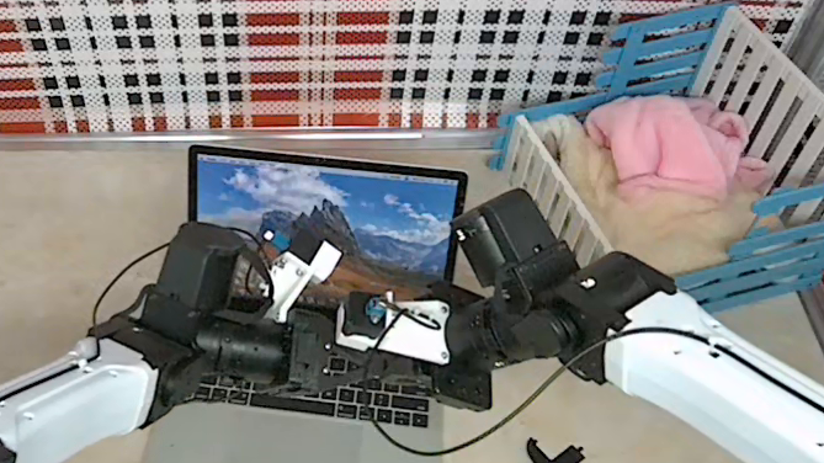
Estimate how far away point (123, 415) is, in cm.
63.2
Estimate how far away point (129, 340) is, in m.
0.682
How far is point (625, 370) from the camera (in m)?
0.577
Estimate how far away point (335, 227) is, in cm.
98.5
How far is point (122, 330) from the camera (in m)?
0.696
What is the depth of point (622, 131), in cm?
105.6
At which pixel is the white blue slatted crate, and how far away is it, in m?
(694, 147), 1.025 m
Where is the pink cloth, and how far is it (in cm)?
(691, 145), 102.6 cm
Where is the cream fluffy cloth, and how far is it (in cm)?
(682, 235), 102.6 cm
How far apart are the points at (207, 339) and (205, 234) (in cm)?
8.8
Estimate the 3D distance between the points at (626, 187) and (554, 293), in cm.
48.8
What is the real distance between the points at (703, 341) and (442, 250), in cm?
44.3
